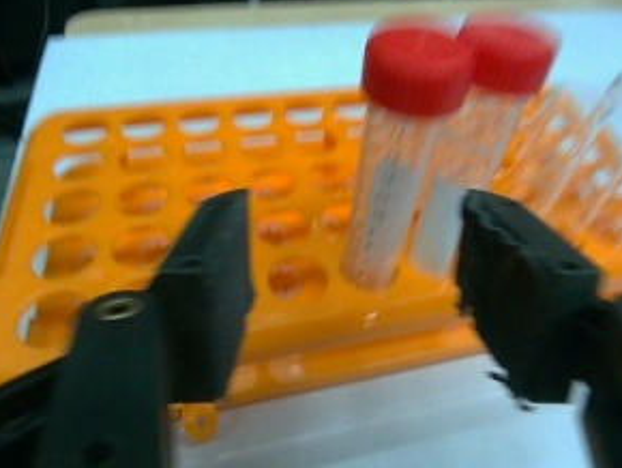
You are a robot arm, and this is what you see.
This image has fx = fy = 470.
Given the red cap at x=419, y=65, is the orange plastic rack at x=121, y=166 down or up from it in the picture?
down

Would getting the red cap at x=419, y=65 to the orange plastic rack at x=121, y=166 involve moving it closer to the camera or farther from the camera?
farther

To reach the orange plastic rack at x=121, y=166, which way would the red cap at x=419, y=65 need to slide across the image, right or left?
left

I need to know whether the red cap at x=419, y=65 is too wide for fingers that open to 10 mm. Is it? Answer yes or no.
yes

